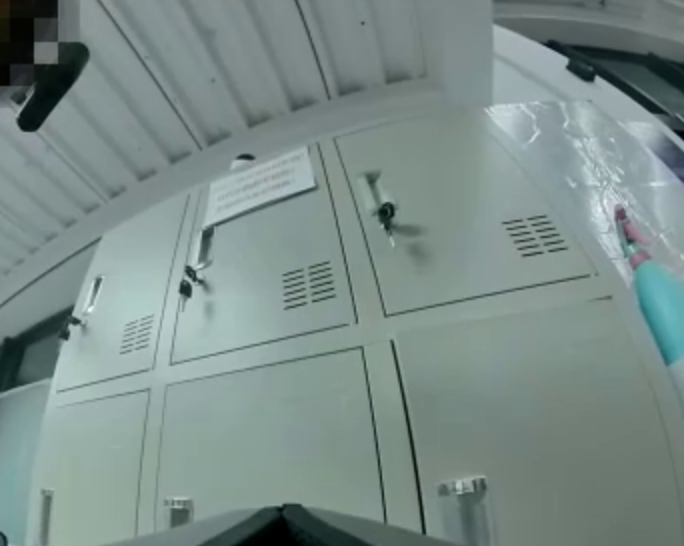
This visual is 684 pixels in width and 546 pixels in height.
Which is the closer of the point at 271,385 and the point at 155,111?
the point at 271,385

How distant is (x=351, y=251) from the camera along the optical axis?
414 mm

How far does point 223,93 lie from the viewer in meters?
1.433

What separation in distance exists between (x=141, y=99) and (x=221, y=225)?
54.31 inches

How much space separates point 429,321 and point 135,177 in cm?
193.8

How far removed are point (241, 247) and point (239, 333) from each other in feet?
0.528

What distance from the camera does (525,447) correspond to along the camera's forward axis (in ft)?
0.754

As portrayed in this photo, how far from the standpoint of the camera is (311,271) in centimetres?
40.6

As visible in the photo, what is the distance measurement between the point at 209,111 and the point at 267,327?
156.1cm

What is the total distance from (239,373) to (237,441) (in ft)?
0.270

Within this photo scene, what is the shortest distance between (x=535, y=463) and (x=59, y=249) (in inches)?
100.01

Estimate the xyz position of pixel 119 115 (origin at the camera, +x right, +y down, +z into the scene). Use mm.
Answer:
(-1098, -911, 1324)

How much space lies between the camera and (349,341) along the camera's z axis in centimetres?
33.0

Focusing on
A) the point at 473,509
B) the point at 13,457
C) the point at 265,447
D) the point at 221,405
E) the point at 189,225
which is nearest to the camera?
the point at 473,509

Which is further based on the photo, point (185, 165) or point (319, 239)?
point (185, 165)

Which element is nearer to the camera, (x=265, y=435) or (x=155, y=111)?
(x=265, y=435)

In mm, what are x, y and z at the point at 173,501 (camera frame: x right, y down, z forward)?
(-184, 248, 237)

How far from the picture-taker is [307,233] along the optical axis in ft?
1.489

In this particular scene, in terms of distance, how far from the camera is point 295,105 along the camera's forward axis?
1573 mm

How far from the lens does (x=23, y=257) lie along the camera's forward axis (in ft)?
5.397

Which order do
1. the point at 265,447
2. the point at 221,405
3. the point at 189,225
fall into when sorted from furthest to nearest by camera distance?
the point at 189,225 > the point at 221,405 > the point at 265,447

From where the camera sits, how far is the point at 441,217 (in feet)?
1.381

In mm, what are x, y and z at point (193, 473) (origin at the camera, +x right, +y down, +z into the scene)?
(-161, 217, 257)
